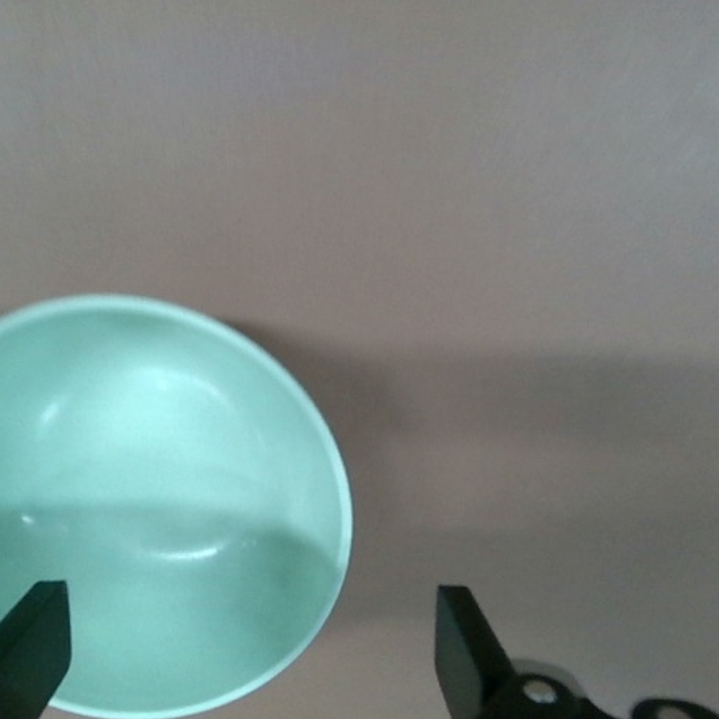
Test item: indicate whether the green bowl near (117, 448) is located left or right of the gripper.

left

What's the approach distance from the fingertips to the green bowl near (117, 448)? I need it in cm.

7.6 centimeters

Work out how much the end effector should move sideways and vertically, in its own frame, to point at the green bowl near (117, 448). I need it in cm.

5.7 centimeters to the left / 2.2 centimeters up

